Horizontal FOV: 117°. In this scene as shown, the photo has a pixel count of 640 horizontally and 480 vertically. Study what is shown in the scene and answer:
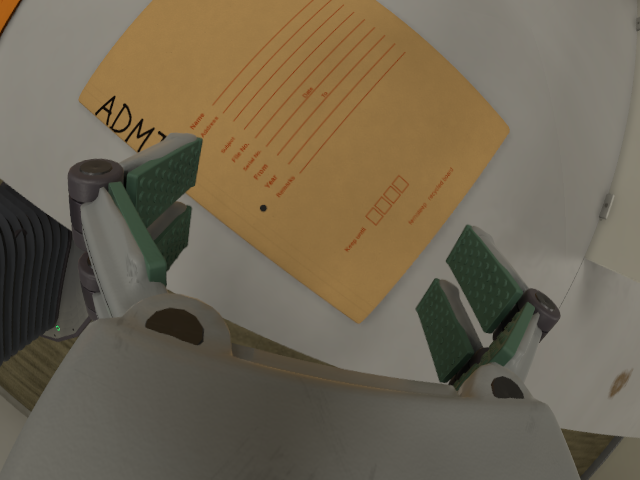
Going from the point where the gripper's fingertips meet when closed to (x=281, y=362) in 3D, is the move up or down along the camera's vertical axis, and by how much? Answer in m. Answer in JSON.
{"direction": "down", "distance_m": 0.021}

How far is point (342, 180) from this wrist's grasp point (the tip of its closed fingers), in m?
0.135

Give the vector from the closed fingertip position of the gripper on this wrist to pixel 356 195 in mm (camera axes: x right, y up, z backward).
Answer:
(29, 35, -129)

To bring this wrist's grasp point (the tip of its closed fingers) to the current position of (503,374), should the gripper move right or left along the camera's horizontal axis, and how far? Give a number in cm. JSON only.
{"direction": "right", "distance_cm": 3.4}

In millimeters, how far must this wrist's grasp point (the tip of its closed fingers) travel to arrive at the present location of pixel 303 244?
134

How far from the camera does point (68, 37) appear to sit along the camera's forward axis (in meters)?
0.205

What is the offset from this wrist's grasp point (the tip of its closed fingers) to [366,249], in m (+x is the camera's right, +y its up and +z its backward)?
(0.039, -0.011, -0.138)

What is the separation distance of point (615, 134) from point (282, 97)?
43.5cm

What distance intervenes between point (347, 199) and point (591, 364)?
487 millimetres

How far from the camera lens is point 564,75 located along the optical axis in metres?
0.253

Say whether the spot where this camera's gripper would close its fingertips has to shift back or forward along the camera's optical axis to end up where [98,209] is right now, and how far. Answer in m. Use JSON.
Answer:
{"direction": "back", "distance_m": 0.070}

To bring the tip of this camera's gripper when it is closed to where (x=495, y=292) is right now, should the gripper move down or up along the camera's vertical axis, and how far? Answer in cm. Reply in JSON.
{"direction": "down", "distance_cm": 2.1}

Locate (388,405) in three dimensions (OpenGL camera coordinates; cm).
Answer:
(0.9, -2.1, -3.6)

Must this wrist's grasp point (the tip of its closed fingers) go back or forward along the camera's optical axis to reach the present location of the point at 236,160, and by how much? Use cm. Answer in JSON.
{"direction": "forward", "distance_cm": 11.5}

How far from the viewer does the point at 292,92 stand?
0.238m

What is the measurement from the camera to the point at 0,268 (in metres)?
0.432

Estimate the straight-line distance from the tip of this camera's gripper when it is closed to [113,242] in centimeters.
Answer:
8.8

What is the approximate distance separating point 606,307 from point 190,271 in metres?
0.555

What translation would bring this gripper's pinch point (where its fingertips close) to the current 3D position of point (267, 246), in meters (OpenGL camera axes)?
(-0.046, -0.008, -0.131)

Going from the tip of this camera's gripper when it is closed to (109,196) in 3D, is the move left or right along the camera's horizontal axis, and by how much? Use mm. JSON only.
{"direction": "left", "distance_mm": 49}
